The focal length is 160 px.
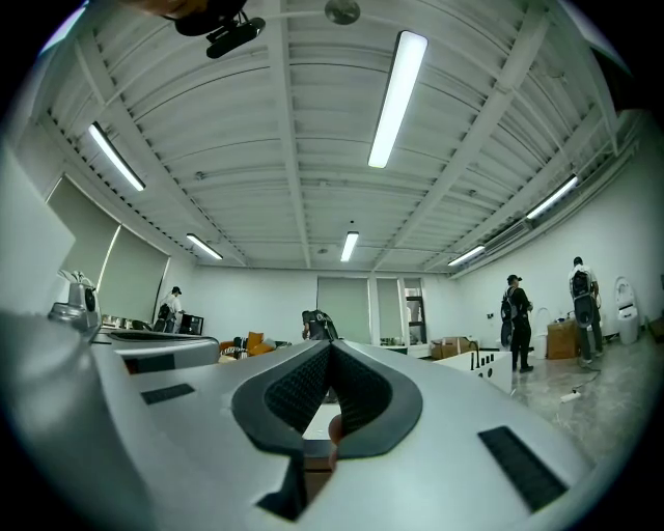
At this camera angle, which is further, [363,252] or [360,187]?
[363,252]

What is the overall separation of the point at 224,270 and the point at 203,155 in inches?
148.79

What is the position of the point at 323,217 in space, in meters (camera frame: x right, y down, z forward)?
(-0.158, -0.815, 2.640)

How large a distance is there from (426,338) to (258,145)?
19.369 feet

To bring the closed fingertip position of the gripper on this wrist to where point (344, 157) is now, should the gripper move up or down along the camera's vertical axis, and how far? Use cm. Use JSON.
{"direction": "up", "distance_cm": 127.1}

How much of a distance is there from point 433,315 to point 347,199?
178.44 inches

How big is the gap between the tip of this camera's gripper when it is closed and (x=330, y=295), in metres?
4.478

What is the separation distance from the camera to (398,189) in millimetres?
1992

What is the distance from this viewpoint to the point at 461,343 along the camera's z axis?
2915 millimetres

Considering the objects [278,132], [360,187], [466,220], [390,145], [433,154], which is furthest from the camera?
[466,220]

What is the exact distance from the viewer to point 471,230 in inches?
107.10

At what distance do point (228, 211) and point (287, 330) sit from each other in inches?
125.94

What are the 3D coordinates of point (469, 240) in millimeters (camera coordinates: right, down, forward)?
(3068, -544, 2827)

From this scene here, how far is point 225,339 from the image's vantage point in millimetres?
3609

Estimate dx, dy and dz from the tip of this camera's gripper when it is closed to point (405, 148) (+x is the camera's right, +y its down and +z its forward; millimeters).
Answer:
(814, -1335, 1306)

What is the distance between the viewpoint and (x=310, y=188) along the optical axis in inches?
78.83

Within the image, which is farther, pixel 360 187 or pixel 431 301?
pixel 431 301

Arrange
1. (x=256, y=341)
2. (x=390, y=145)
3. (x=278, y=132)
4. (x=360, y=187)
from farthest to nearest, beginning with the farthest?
1. (x=256, y=341)
2. (x=360, y=187)
3. (x=278, y=132)
4. (x=390, y=145)

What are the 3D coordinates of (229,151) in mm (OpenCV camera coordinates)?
(-1182, -1299, 1385)

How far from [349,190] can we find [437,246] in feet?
9.287

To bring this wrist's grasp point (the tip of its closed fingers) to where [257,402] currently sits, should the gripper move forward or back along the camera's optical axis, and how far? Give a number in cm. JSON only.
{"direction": "back", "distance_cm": 5.1}

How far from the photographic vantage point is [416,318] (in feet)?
14.927

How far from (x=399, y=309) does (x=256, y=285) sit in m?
4.374

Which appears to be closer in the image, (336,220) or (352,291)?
(336,220)

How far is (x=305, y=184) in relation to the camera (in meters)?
1.951

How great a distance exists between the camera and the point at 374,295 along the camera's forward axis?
4565mm

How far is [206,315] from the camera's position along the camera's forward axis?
12.301 feet
